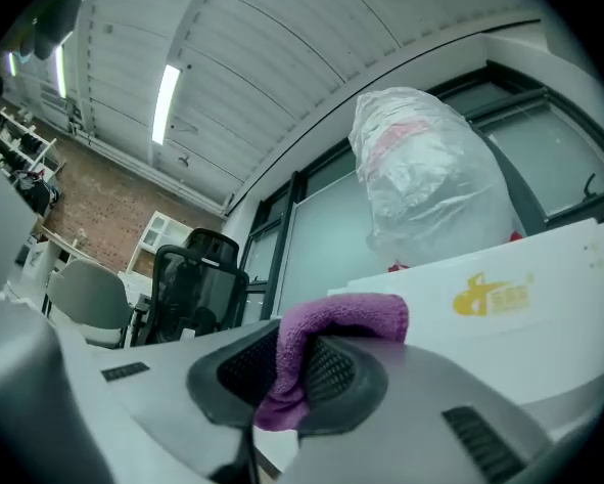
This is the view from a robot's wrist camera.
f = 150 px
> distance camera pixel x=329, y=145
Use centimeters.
160.3 centimeters.
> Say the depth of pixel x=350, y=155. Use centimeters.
149.7 centimeters.
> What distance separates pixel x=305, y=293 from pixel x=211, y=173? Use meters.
2.574 meters.
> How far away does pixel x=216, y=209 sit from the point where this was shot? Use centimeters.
274.7 centimeters.
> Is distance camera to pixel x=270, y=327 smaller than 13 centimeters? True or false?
True.
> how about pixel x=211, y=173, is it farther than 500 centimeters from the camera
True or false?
False.
